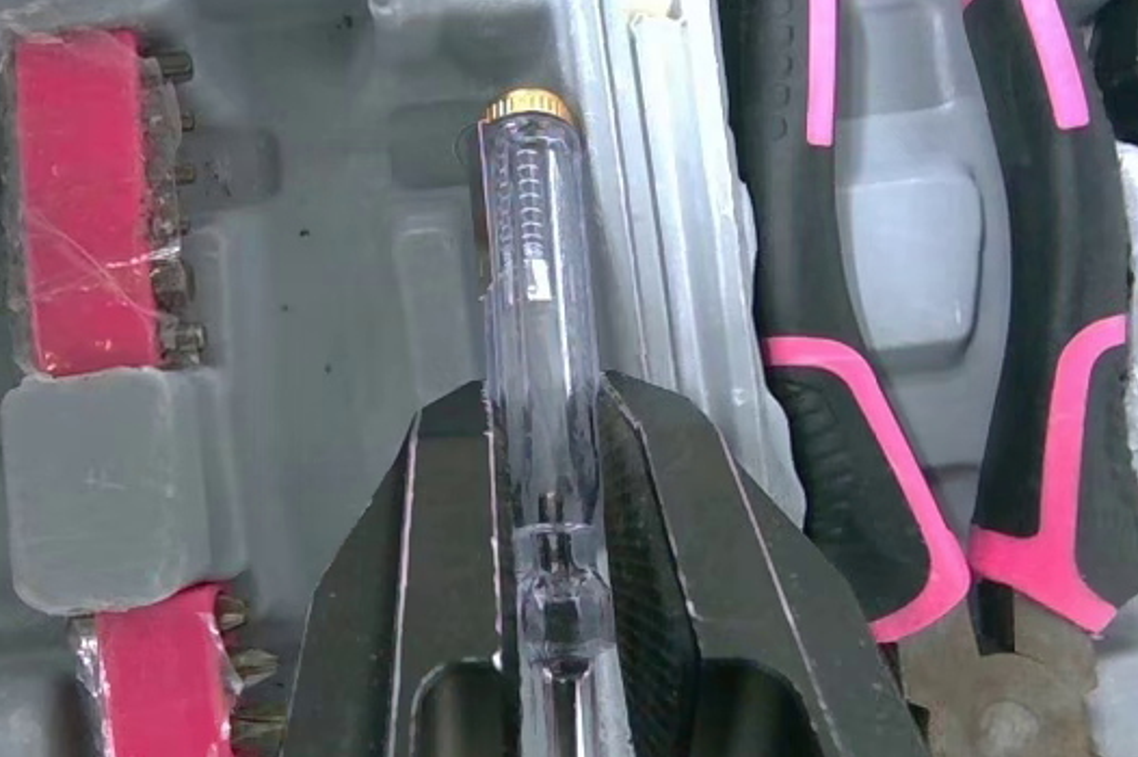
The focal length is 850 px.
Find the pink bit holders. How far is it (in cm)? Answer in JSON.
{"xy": [96, 204], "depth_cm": 11.1}
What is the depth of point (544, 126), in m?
0.104
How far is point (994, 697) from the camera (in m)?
0.114
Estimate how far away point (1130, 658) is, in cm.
11.9
